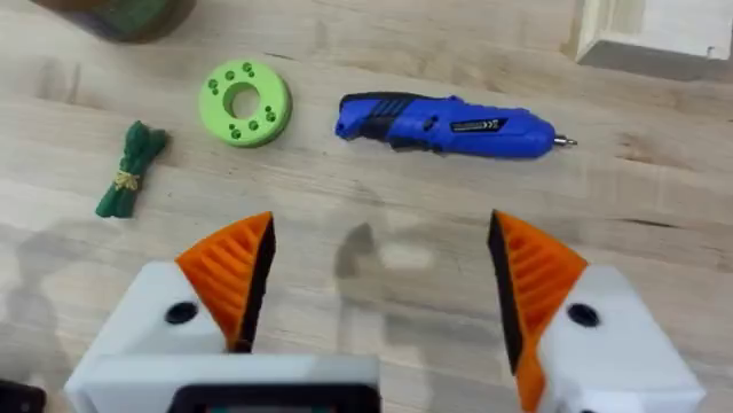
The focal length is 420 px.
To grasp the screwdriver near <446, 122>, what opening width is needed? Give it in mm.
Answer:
51 mm
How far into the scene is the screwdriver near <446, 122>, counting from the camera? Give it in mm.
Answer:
381 mm
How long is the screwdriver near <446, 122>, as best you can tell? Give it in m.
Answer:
0.201 m
